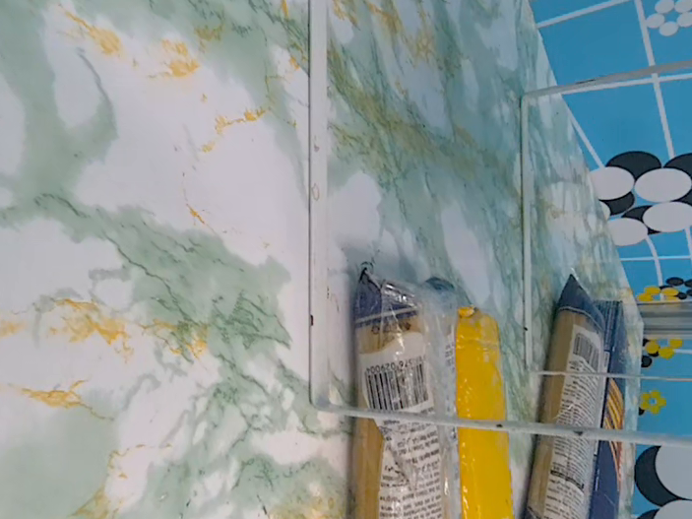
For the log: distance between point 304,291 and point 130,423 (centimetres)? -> Approximately 10.5 cm.
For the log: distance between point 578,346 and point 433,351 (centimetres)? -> Approximately 28.7 cm.
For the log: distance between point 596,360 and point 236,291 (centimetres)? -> Approximately 41.1 cm.
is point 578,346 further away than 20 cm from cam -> yes
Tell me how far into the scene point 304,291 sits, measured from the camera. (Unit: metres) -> The depth is 0.289 m.
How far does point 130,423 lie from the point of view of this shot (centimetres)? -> I'd say 20.4 cm.
